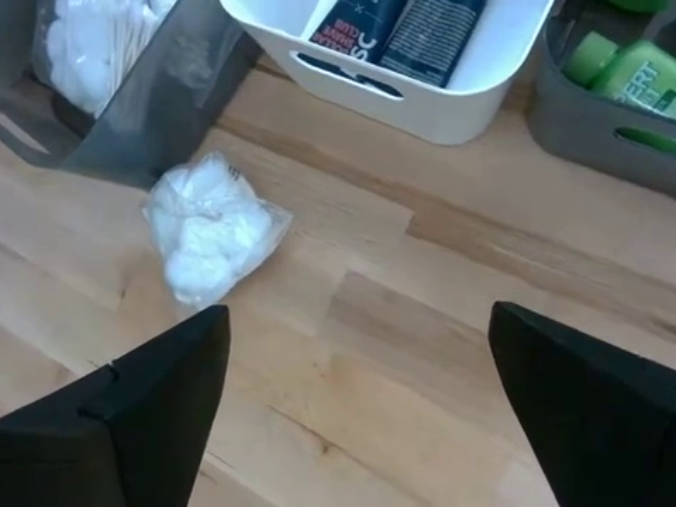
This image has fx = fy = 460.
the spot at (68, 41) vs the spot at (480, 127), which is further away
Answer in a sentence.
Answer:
Of the pair the spot at (68, 41) and the spot at (480, 127), the one farther out is the spot at (68, 41).
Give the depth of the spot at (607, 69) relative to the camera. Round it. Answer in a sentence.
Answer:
The camera sees the spot at (607, 69) at a depth of 0.21 m.
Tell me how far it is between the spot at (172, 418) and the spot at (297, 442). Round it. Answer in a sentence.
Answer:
The real-world distance between the spot at (172, 418) and the spot at (297, 442) is approximately 0.19 m.
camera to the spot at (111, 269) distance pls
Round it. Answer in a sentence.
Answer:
Seen from the camera, the spot at (111, 269) lies at a depth of 0.29 m.
